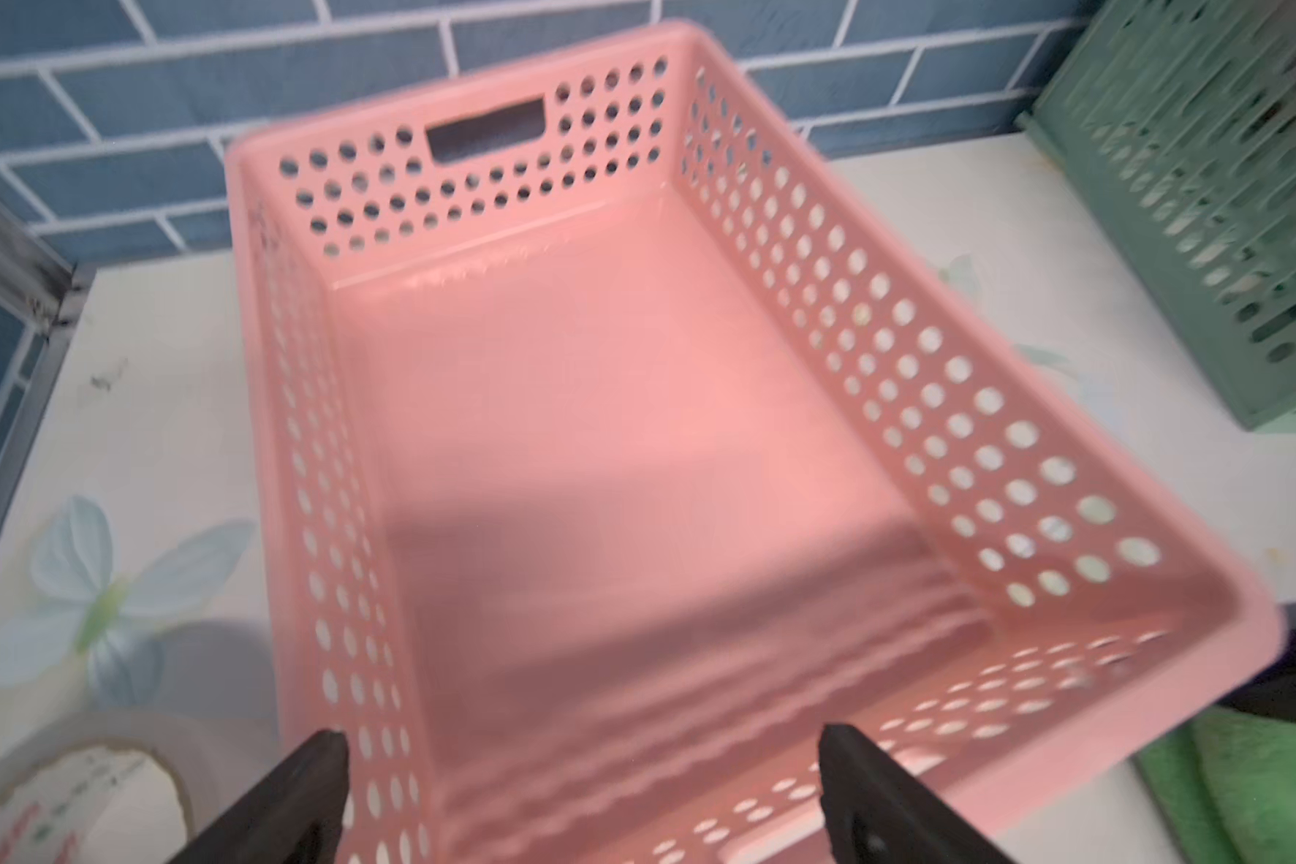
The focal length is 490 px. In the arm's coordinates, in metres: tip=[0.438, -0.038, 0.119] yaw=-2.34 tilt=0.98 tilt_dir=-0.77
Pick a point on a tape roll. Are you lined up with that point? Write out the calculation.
Tape roll: at (72, 791)
Where the gripper would land if it went straight down: (590, 727)
Error right in the picture ~ -0.183 m
Error up in the picture ~ -0.018 m
Picture right, in the arm's axes = (cos(yaw), sin(yaw)) = (cos(-2.34), sin(-2.34)) = (-0.696, -0.718)
Picture up, in the arm's axes = (-sin(yaw), cos(yaw)) = (0.718, -0.696)
Move = error right * picture right + error up * picture up = -0.183 * (-0.696, -0.718) + (-0.018) * (0.718, -0.696) = (0.114, 0.144) m
Target = tip + move = (0.438, -0.038) + (0.114, 0.144) = (0.552, 0.106) m
Distance to move = sqrt(0.114**2 + 0.144**2) = 0.184 m
Lined up (within 0.02 m)? 0.184 >= 0.02, so no
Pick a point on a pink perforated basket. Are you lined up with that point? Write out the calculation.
Pink perforated basket: at (1036, 474)
Where the gripper would land if it went straight down: (590, 727)
Error right in the picture ~ 0.153 m
Error up in the picture ~ 0.069 m
Picture right, in the arm's axes = (cos(yaw), sin(yaw)) = (cos(-2.34), sin(-2.34)) = (-0.696, -0.718)
Picture up, in the arm's axes = (-sin(yaw), cos(yaw)) = (0.718, -0.696)
Move = error right * picture right + error up * picture up = 0.153 * (-0.696, -0.718) + 0.069 * (0.718, -0.696) = (-0.057, -0.158) m
Target = tip + move = (0.438, -0.038) + (-0.057, -0.158) = (0.381, -0.196) m
Distance to move = sqrt((-0.057)**2 + (-0.158)**2) = 0.168 m
Lined up (within 0.02 m)? 0.168 >= 0.02, so no
